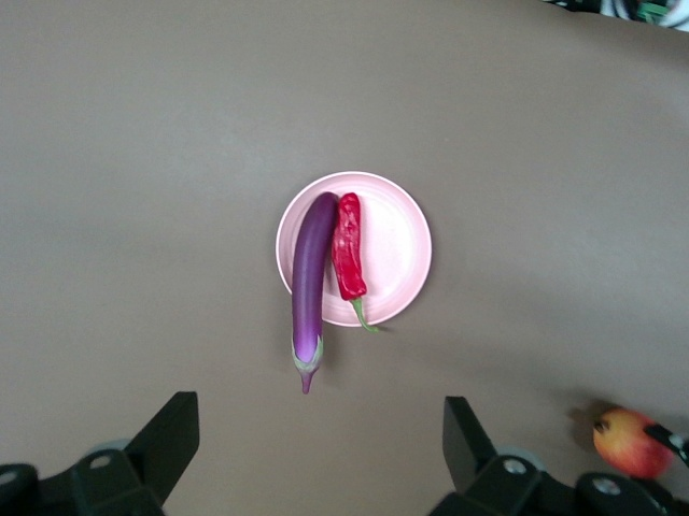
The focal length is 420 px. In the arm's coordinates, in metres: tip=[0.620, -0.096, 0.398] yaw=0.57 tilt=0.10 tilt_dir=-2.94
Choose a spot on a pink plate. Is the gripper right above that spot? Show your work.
Pink plate: pixel (398, 247)
Where the gripper would land: (368, 293)
Error right in the image ≈ 0.041 m
Error up in the image ≈ 0.060 m
Image right, in the arm's axes = (cos(yaw), sin(yaw)) = (cos(0.57), sin(0.57)) = (0.842, 0.540)
Image up, in the arm's axes = (-sin(yaw), cos(yaw)) = (-0.540, 0.842)
Move = error right * image right + error up * image up = 0.041 * (0.842, 0.540) + 0.060 * (-0.540, 0.842) = (0.002, 0.073) m
New position = tip + move = (0.620, -0.096) + (0.002, 0.073) = (0.622, -0.023) m
Distance to move = sqrt(0.002^2 + 0.073^2) = 0.073 m
Lined up (within 0.02 m)? 0.073 >= 0.02, so no
